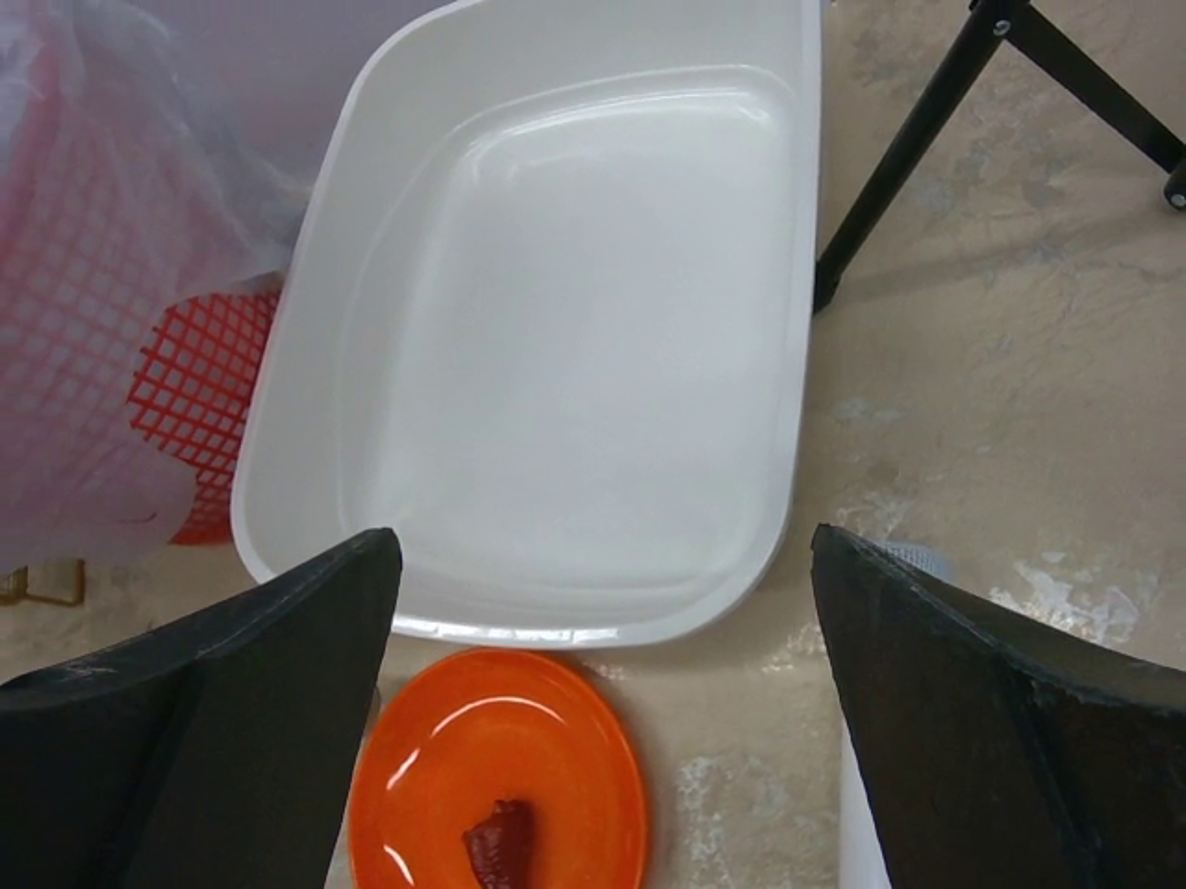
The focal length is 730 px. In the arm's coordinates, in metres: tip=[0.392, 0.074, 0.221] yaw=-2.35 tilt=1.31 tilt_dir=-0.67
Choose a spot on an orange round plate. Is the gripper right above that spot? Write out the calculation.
Orange round plate: pixel (492, 726)
Going straight down, the gripper lands at: (772, 665)
Gap right in the image ≈ -0.135 m
Gap up in the image ≈ -0.025 m
Image right, in the arm's axes = (cos(yaw), sin(yaw)) = (cos(-2.35), sin(-2.35)) = (-0.703, -0.711)
Image up, in the arm's axes = (-sin(yaw), cos(yaw)) = (0.711, -0.703)
Move = gap right × image right + gap up × image up = -0.135 × (-0.703, -0.711) + (-0.025) × (0.711, -0.703) = (0.077, 0.114) m
New position = tip + move = (0.392, 0.074) + (0.077, 0.114) = (0.469, 0.188) m
Length of the move = √(0.077² + 0.114²) = 0.138 m
Lined up (within 0.02 m)? 0.138 ≥ 0.02, so no
